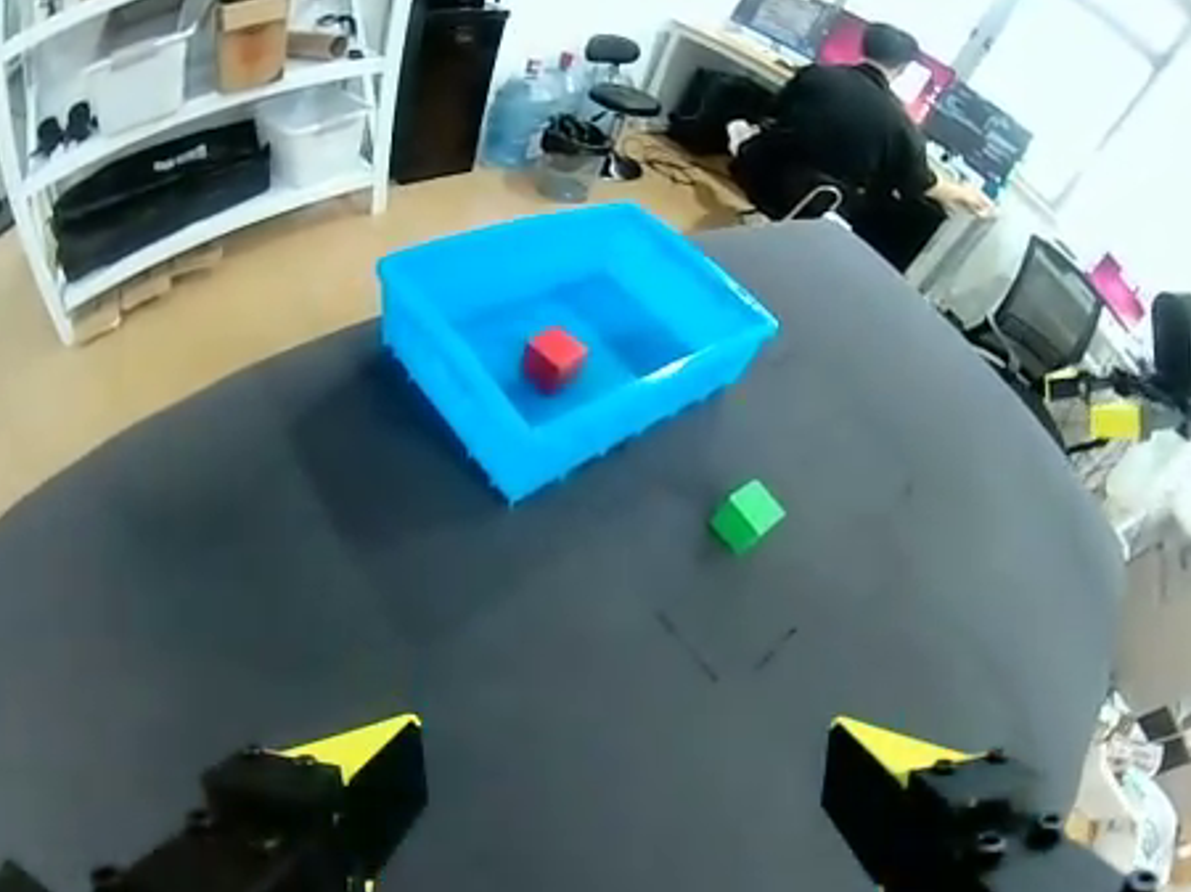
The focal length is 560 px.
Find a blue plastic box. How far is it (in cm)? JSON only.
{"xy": [665, 324], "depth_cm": 43.6}
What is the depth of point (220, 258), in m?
1.186
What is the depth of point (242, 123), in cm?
106.6
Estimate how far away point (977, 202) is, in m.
1.617
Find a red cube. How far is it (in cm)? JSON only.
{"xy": [554, 358], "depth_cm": 33.7}
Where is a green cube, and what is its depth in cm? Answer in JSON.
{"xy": [747, 512], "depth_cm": 32.9}
